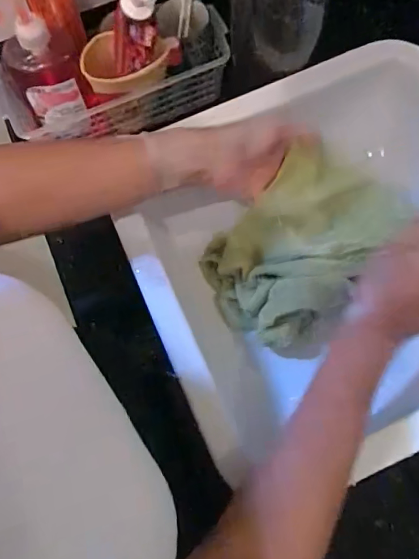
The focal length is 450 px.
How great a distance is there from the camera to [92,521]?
21.7 centimetres

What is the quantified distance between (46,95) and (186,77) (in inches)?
6.93

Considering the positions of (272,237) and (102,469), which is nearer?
(102,469)

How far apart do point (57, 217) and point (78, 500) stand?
0.845 feet

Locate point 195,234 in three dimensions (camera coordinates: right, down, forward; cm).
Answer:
(-1.8, -5.5, 55.4)

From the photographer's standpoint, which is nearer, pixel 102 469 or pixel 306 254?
pixel 102 469

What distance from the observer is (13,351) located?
244 mm

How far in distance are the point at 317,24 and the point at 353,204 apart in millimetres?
196

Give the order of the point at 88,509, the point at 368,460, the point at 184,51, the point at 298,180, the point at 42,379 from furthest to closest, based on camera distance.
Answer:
1. the point at 184,51
2. the point at 298,180
3. the point at 368,460
4. the point at 42,379
5. the point at 88,509

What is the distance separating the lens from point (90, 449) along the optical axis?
0.24m

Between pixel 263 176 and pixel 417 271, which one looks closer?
pixel 417 271

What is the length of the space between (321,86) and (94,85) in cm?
26.6

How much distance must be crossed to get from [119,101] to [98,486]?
18.91 inches

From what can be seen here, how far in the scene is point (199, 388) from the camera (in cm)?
42.0

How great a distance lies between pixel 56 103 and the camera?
0.57m

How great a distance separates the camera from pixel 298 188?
48.0 centimetres

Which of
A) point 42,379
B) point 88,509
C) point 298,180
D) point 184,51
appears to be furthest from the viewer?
point 184,51

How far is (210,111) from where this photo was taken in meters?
0.50

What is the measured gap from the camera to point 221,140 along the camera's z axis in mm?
426

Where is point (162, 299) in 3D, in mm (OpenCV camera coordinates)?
(-46, 19, 444)

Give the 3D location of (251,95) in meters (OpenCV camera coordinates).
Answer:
(0.046, -0.203, 0.502)

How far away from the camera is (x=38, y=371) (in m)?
0.25

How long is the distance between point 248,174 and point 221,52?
219 mm
